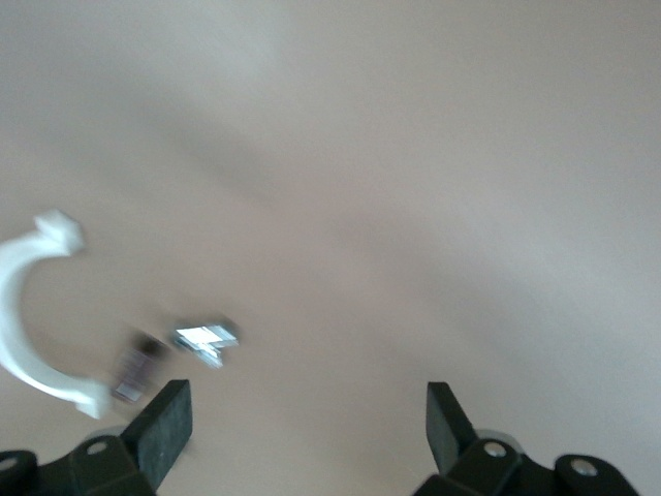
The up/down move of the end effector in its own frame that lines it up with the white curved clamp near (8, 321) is 2.5 cm down.
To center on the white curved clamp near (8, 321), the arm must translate left.
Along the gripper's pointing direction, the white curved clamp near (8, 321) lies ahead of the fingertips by 22.2 cm.
